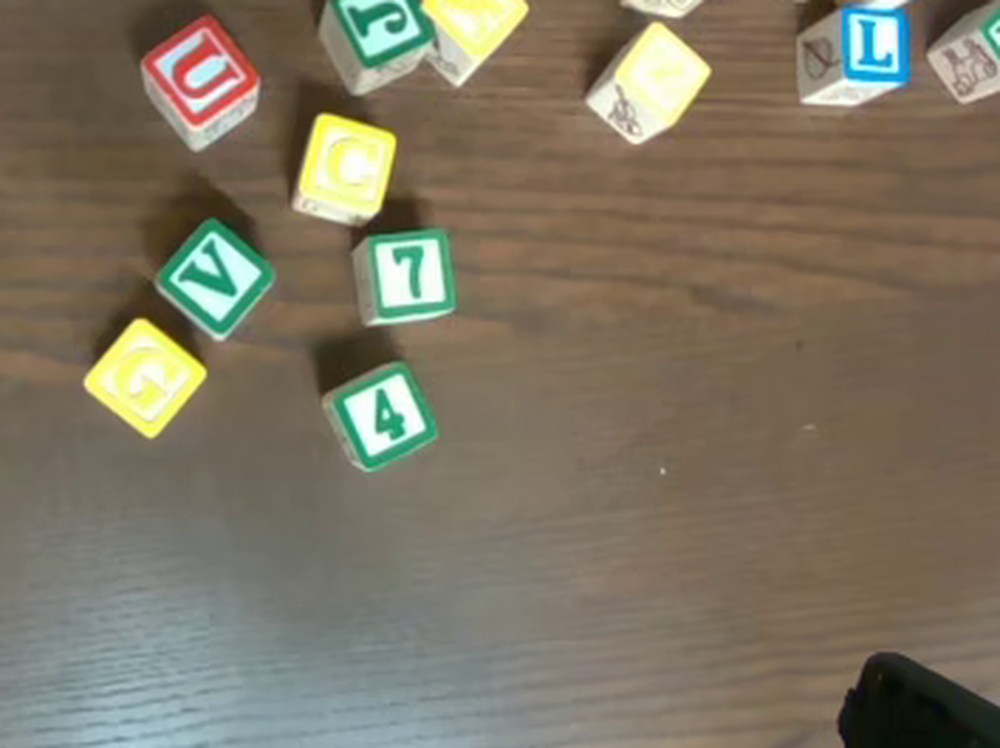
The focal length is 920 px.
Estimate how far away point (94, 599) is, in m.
0.333
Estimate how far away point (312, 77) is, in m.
0.352
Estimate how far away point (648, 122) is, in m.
0.356
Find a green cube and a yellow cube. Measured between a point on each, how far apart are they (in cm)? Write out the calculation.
Green cube: at (216, 278), depth: about 31.4 cm
Yellow cube: at (148, 376), depth: about 30.9 cm
Offset in the image plane: about 4.0 cm
Depth offset = 31.4 - 30.9 = 0.5 cm
Distance = sqrt(offset in the image plane^2 + depth offset^2) = sqrt(4.0^2 + 0.5^2) = 4.0 cm
